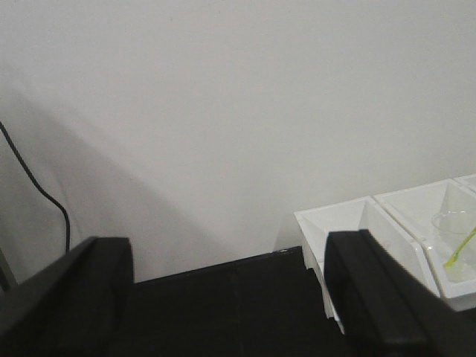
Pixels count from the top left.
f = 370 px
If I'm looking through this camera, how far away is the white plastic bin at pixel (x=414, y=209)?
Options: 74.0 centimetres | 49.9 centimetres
74.0 centimetres

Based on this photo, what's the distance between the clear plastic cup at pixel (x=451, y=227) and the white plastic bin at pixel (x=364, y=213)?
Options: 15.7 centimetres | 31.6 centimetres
15.7 centimetres

